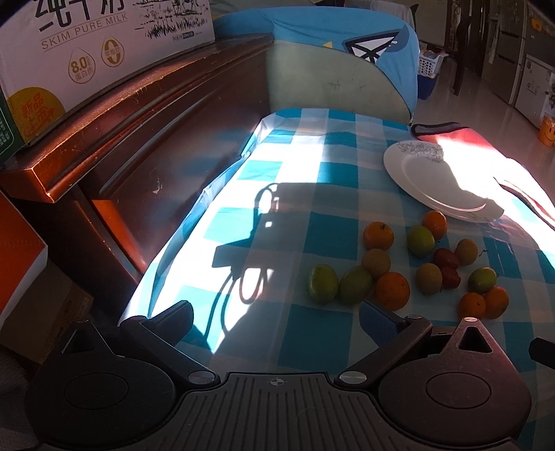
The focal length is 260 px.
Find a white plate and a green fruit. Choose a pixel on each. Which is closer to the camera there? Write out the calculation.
White plate: at (450, 184), depth: about 31.3 cm
Green fruit: at (322, 279), depth: about 21.2 cm
Comparison: 21.2 < 31.3
Closer: green fruit
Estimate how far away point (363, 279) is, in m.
0.209
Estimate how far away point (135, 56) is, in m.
0.188
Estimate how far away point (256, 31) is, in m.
0.392
